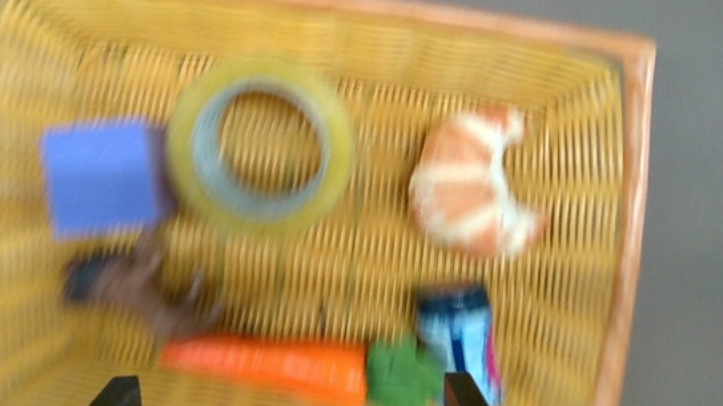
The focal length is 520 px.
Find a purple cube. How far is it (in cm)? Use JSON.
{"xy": [104, 168], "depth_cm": 29.3}
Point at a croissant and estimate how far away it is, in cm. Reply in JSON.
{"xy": [462, 201], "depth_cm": 30.6}
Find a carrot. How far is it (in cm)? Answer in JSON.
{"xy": [322, 372], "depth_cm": 32.9}
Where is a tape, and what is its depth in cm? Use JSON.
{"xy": [201, 179], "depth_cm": 31.2}
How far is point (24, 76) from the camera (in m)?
0.30
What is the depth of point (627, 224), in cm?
29.2
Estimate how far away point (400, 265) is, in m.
0.35
